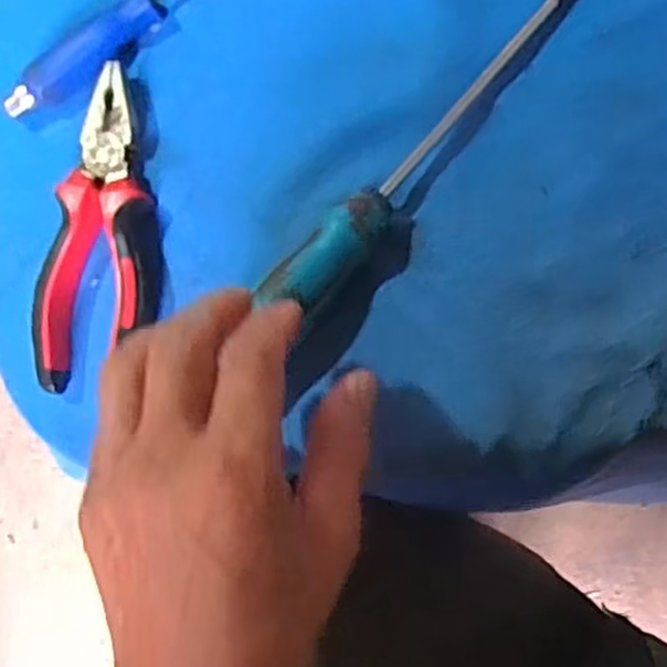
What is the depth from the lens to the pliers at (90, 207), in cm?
37.8
